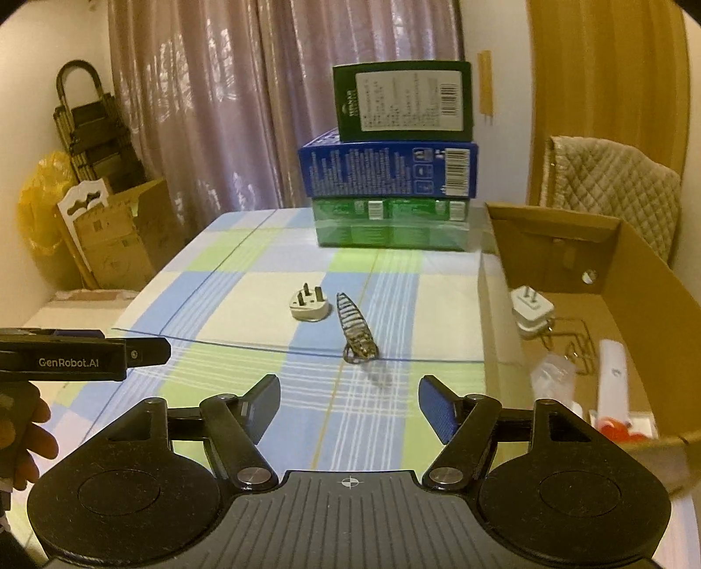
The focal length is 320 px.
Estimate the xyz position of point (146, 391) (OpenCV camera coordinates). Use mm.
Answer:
(-258, 113, 348)

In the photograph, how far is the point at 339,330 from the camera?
0.411 m

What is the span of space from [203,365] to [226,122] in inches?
57.60

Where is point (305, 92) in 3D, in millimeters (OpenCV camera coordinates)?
(-197, -944, 1249)

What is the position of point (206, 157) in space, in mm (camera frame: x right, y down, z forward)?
(-762, -771, 1507)

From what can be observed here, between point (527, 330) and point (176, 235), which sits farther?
point (176, 235)

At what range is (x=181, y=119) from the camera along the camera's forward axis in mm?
1377

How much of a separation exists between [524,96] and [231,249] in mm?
727

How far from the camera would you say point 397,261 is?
1.727 feet

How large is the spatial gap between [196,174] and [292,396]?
1.674 meters

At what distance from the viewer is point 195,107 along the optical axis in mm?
1334

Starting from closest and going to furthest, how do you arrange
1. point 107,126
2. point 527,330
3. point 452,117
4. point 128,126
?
1. point 527,330
2. point 452,117
3. point 107,126
4. point 128,126

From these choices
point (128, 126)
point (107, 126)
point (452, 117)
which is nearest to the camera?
point (452, 117)

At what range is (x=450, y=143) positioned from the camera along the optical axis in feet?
1.393

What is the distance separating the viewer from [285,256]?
0.579 meters

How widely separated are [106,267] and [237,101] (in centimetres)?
97.8

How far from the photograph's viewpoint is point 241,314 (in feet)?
1.507

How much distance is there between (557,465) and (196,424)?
90mm

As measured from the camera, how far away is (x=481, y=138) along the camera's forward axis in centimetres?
101.5

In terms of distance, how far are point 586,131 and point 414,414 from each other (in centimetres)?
70.0

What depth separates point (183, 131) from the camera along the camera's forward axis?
1.418 meters

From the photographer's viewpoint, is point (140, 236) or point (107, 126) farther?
point (107, 126)

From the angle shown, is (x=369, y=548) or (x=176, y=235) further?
(x=176, y=235)
